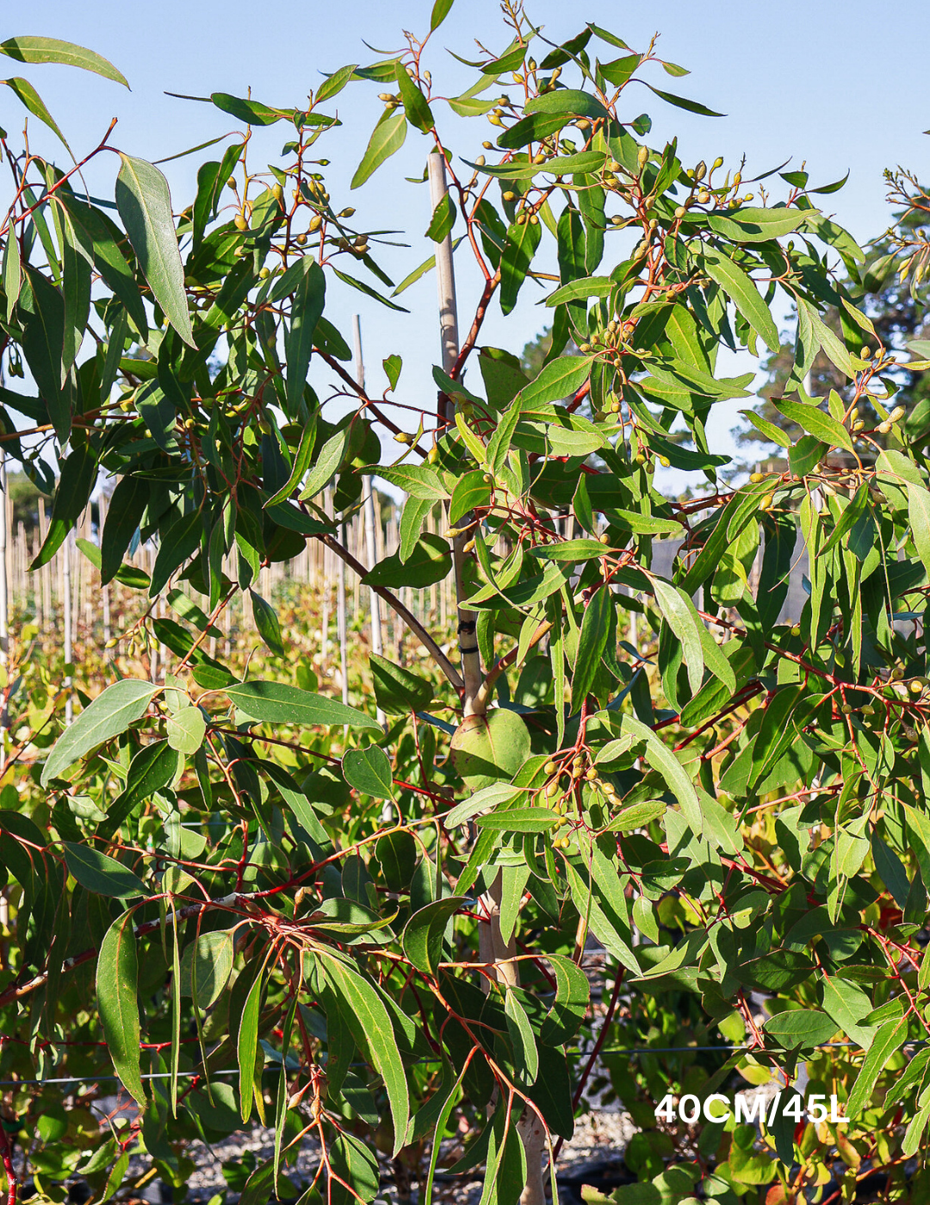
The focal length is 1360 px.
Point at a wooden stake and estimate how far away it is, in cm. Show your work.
Location: (442, 416)
Edges: (437, 151), (471, 714)
Size in pixels = sqrt((471 - 437)**2 + (714 - 151)**2) = 564 px
True size ~ 47.6 cm
Depth = focal length * true size / size in pixels = 1360 * 47.6 / 564 = 114.8 cm
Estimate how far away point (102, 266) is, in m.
0.909
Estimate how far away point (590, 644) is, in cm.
91.6
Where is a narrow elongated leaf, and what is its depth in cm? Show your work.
Location: (373, 1038)
Edges: (337, 958), (402, 1144)
Size in pixels = sqrt((402 - 337)**2 + (1144 - 958)**2) = 197 px
True size ~ 13.3 cm
Depth = focal length * true size / size in pixels = 1360 * 13.3 / 197 = 91.8 cm
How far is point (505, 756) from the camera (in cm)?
105.3
